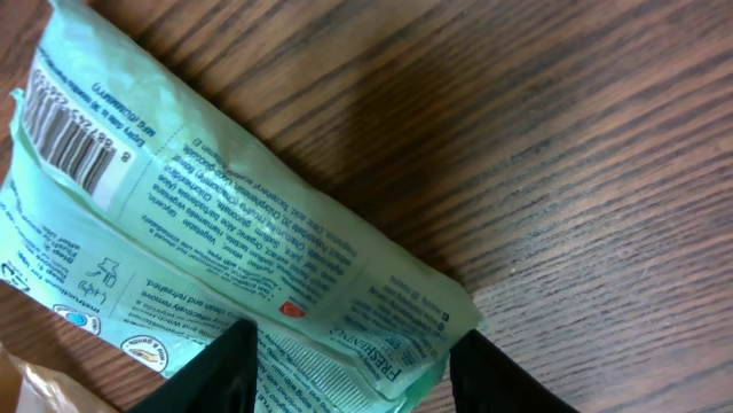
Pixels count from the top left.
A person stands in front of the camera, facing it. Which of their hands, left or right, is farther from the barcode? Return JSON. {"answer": "left"}
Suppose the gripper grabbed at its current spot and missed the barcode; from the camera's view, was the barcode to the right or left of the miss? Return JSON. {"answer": "left"}
